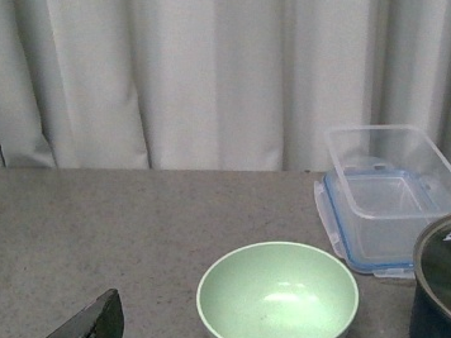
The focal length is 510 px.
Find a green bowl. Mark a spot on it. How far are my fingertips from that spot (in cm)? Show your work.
Where the fingertips would meet: at (318, 301), depth ≈ 10.0 cm
Green bowl: at (276, 301), depth ≈ 48.2 cm
Ahead = object depth - fingertip depth = 48.2 - 10.0 = 38.2 cm
Right of the fingertips ≈ -1.0 cm
Down from the fingertips ≈ 8.6 cm
Straight-line distance = √(ahead² + right² + down²) = √(38.2² + (-1.0)² + 8.6²) = 39.2 cm
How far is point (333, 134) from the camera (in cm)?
68.2
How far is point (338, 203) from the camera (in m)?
0.579
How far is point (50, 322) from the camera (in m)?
0.477
